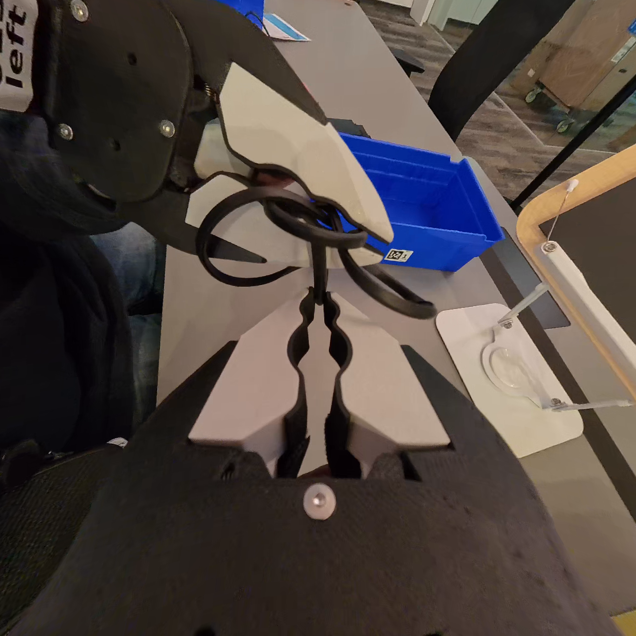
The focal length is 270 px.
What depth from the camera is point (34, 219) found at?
230 mm

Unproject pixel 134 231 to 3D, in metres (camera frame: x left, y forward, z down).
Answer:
(0.297, 0.431, -0.140)

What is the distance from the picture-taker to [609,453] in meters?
0.39

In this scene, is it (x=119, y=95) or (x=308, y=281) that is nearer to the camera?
(x=119, y=95)

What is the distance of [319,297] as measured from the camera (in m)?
0.13

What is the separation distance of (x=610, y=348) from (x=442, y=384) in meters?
0.30

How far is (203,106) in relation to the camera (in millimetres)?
106

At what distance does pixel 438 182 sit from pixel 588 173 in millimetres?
269

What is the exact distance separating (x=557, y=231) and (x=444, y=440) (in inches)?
14.27

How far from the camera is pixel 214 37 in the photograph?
9.7 cm

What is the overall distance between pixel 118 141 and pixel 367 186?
0.10m

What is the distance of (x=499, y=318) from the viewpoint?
18.34 inches

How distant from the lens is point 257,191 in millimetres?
108

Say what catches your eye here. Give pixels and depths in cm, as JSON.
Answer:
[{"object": "table", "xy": [378, 86], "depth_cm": 86.5}, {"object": "bin", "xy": [430, 192], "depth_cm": 56.2}]

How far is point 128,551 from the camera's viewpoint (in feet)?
0.14

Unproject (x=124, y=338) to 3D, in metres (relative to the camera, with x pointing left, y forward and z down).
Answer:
(0.251, 0.345, 0.026)

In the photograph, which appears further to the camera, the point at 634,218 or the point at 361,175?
the point at 634,218

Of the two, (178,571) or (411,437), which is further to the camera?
(411,437)
